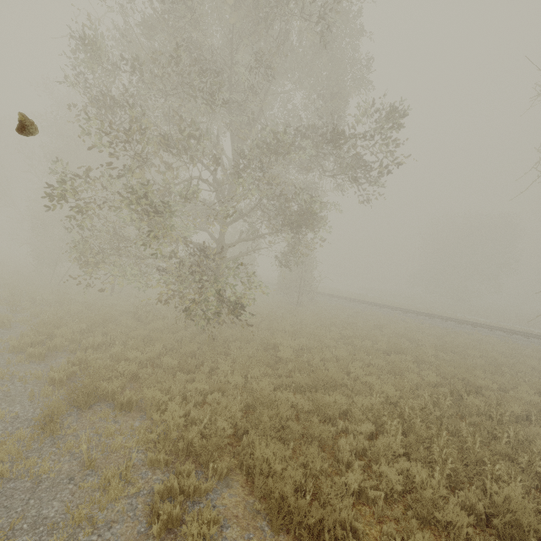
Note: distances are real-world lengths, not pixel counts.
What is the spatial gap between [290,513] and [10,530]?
3.54m

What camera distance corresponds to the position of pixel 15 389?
614 cm

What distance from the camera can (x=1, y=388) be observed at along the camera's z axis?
605 centimetres

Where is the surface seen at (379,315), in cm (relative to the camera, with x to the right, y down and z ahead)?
(880, 364, 2175)

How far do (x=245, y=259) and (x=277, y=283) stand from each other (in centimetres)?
459

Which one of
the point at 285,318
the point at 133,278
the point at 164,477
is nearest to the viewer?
the point at 164,477

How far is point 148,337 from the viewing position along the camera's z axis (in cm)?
1082

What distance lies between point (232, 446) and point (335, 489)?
2.14 metres

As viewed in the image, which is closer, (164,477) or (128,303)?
(164,477)

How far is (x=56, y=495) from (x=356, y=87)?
16.2 m

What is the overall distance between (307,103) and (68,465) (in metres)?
16.5

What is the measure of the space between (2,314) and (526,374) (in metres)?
22.3

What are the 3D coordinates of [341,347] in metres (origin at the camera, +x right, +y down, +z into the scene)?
(3.35, 3.59, 12.70)

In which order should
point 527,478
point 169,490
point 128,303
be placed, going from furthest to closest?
point 128,303
point 527,478
point 169,490

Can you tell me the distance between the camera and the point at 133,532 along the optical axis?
344 cm

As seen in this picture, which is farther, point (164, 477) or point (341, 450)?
point (341, 450)

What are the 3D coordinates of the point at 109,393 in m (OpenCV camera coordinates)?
(-3.62, 2.77, 6.08)

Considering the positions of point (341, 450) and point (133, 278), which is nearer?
point (341, 450)

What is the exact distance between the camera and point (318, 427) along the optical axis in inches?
230

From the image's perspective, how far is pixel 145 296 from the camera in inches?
678

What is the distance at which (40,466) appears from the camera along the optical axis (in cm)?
411

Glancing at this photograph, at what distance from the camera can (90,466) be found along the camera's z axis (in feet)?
14.1
